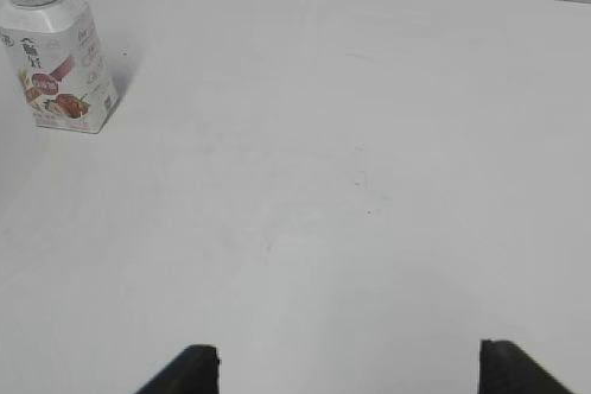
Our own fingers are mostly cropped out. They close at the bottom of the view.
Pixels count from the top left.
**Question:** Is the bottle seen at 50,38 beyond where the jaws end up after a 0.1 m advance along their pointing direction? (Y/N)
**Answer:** Y.

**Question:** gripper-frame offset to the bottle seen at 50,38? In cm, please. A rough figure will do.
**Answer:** Left: 20 cm / up: 5 cm / forward: 34 cm.

